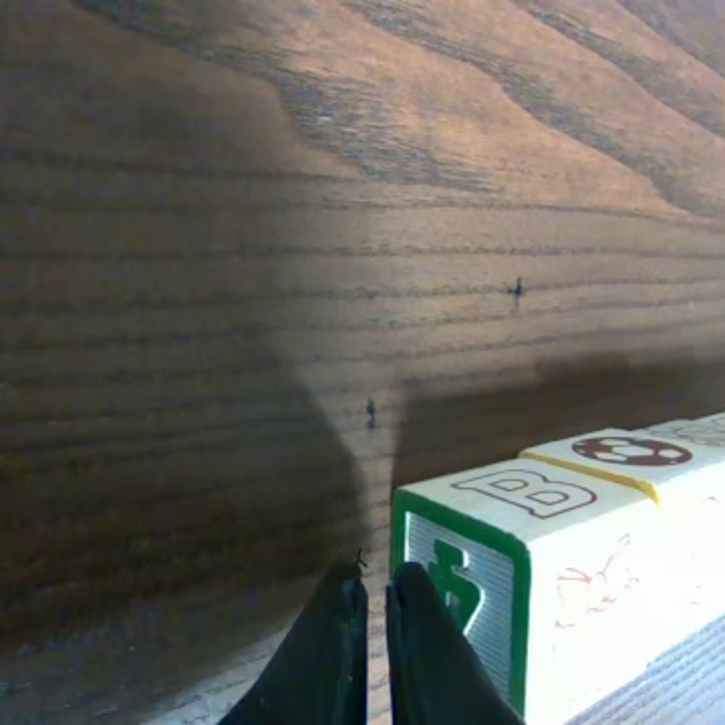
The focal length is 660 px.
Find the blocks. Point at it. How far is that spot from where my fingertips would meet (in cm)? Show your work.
Where the fingertips would meet: at (370, 596), depth ~ 9.5 cm
Blocks: at (637, 528), depth ~ 9.8 cm
Forward = object depth - fingertip depth = 9.8 - 9.5 = 0.3 cm
Right of the fingertips ~ 4.0 cm
Down from the fingertips ~ -0.9 cm
Total distance = sqrt(forward**2 + right**2 + down**2) = sqrt(0.3**2 + 4.0**2 + (-0.9)**2) = 4.1 cm
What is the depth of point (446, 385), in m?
0.112
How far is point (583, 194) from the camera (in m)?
0.129
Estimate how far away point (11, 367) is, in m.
0.072
